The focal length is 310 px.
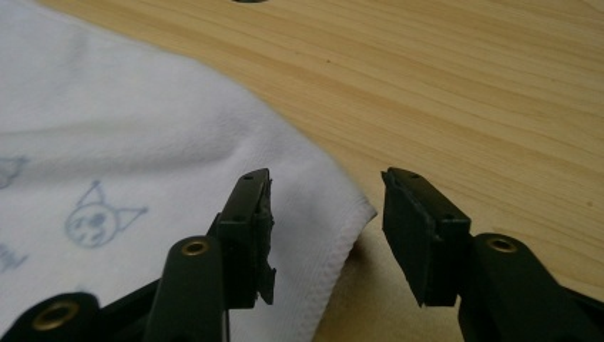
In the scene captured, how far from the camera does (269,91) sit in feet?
0.524

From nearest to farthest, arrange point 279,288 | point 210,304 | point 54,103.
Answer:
1. point 210,304
2. point 279,288
3. point 54,103

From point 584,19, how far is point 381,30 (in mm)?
129

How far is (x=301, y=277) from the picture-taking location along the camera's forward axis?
0.311 feet

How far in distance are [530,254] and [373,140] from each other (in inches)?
3.61

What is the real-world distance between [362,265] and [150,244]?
0.257 feet

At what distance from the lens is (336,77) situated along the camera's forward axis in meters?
0.165

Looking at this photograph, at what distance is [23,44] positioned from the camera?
17.1 centimetres

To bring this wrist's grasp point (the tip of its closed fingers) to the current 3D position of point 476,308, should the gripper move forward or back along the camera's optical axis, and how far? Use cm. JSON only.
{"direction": "back", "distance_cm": 5.0}

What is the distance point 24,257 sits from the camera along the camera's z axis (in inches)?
3.99

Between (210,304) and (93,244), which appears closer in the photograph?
(210,304)

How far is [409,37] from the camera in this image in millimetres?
180

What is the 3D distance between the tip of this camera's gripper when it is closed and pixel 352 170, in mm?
32

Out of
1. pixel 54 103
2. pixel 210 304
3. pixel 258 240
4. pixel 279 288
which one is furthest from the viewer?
pixel 54 103

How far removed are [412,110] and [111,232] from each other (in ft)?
0.465

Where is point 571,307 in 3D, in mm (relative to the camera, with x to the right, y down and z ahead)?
(44, 22, 51)

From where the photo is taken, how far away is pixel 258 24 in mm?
182

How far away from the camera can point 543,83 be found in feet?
0.547

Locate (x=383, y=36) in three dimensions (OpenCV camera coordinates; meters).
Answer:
(0.048, -0.079, 0.180)

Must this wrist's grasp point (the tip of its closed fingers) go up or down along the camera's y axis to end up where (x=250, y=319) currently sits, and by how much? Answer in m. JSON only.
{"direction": "down", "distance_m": 0.038}

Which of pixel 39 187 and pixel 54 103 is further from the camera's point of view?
pixel 54 103

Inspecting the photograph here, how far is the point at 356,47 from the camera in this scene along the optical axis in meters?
0.176

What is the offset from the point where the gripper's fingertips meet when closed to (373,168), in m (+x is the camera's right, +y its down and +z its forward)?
(0.024, -0.007, 0.029)

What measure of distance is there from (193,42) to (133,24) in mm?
40

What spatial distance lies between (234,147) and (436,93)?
0.357 feet

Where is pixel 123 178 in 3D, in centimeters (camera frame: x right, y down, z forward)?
(-6.9, 0.3, 12.0)

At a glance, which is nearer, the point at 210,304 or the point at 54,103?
the point at 210,304
